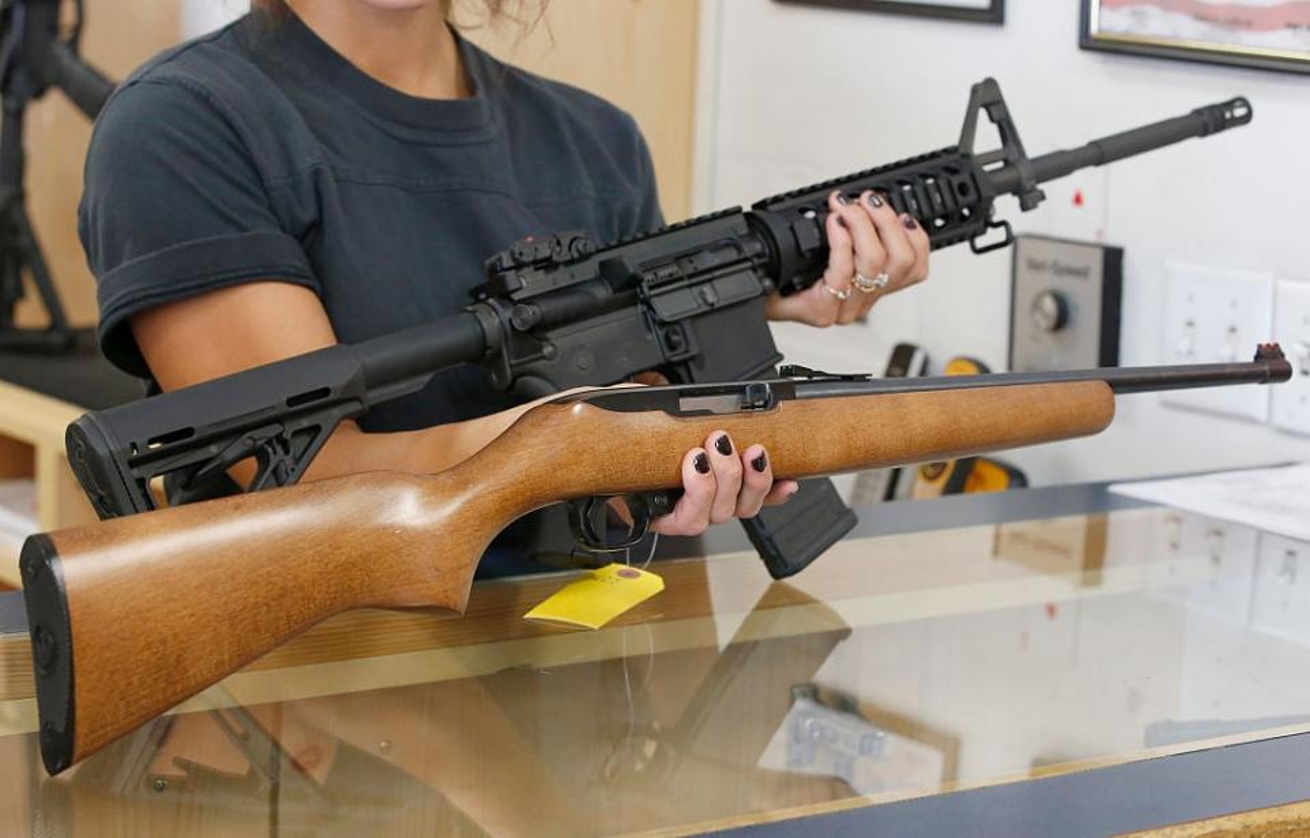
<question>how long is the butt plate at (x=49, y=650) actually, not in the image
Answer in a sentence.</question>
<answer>The longest side of the butt plate at (x=49, y=650) is approximately 0.13 m.</answer>
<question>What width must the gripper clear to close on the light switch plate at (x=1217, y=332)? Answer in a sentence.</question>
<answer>Width-wise, the light switch plate at (x=1217, y=332) comes in at 0.12 m.</answer>
